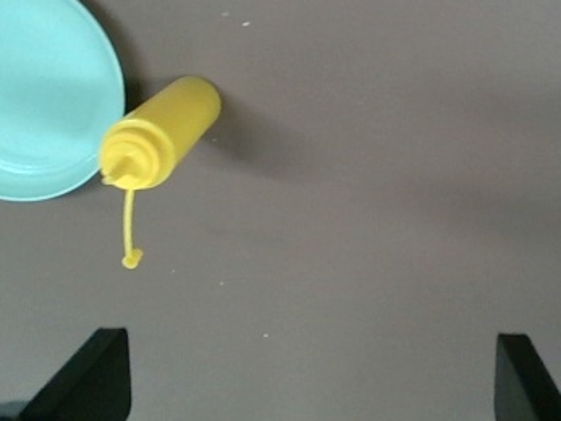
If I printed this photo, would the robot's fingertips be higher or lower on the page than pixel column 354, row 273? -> Lower
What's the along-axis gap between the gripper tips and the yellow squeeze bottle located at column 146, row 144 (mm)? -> 226 mm
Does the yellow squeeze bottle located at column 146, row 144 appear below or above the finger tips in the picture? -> Above
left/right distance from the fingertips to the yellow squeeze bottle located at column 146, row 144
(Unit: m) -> Left by 0.119 m
